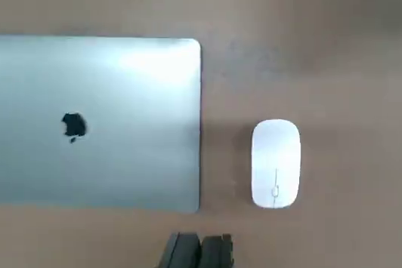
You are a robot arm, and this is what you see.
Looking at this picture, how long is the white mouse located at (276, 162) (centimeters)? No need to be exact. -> Along its longest axis, the white mouse located at (276, 162) measures 11 cm.
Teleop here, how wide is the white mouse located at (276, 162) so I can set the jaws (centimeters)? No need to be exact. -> The width across the white mouse located at (276, 162) works out to 6 cm.
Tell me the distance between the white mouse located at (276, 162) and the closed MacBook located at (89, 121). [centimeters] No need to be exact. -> The straight-line distance between the white mouse located at (276, 162) and the closed MacBook located at (89, 121) is 23 cm.
